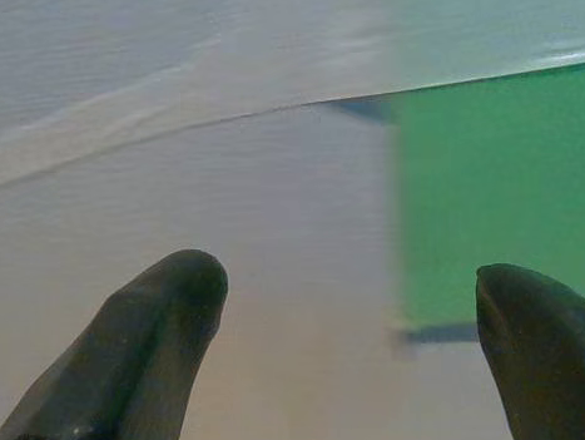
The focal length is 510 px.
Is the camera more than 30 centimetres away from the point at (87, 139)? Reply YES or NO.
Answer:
NO
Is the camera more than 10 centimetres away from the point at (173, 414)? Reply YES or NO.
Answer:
NO
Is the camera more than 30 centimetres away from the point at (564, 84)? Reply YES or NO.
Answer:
NO
